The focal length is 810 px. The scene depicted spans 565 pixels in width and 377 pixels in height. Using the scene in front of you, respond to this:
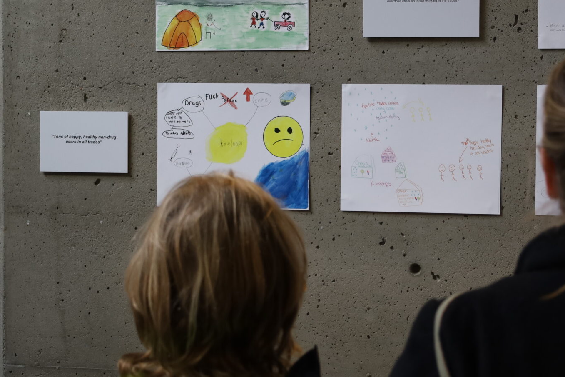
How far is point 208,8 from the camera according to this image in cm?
259

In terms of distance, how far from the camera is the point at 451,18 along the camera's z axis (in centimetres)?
240

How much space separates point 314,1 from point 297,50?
16 centimetres

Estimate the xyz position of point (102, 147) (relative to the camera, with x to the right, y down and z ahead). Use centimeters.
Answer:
(-57, -13, 266)

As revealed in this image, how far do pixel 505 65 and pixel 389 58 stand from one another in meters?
0.35

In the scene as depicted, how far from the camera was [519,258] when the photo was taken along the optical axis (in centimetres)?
100

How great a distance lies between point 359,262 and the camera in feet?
8.13

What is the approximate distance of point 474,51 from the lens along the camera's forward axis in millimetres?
2391

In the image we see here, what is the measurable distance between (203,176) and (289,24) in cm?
132

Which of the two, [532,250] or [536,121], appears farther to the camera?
[536,121]

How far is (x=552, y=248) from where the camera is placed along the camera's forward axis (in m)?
0.96

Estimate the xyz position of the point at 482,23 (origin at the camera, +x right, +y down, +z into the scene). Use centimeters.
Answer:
(60, -49, 239)

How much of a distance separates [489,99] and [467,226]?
386 millimetres

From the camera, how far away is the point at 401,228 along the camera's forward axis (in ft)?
8.00

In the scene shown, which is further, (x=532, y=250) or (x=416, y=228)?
(x=416, y=228)

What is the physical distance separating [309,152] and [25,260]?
1.01 meters

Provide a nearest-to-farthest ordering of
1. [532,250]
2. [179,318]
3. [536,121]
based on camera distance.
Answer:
[532,250] < [179,318] < [536,121]

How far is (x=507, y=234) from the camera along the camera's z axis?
2364 millimetres

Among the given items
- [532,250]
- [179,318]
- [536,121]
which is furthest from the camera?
[536,121]

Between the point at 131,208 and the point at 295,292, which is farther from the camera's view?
the point at 131,208

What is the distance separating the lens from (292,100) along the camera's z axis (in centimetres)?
252

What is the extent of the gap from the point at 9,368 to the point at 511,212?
171cm

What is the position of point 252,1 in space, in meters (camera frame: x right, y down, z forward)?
(-0.09, -0.58, 2.55)
